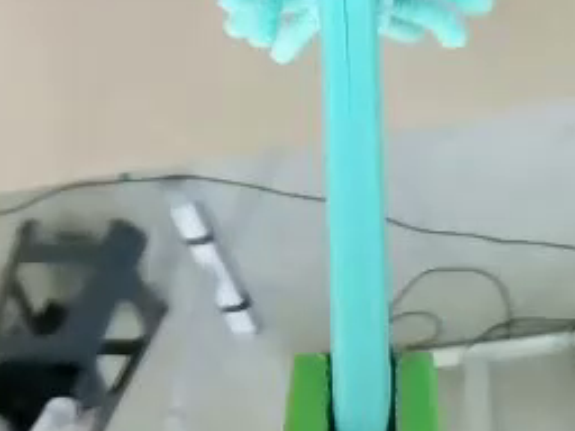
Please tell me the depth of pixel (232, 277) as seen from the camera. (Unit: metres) Somewhere near 1.967 m.
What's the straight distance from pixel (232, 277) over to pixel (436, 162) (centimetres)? The distance is about 61.0 cm.
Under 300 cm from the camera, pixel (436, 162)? yes
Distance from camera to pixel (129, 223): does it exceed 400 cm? no
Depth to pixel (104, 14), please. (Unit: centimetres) About 50.4 cm from the camera.
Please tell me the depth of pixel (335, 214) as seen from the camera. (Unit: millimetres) Looks like 129 mm.
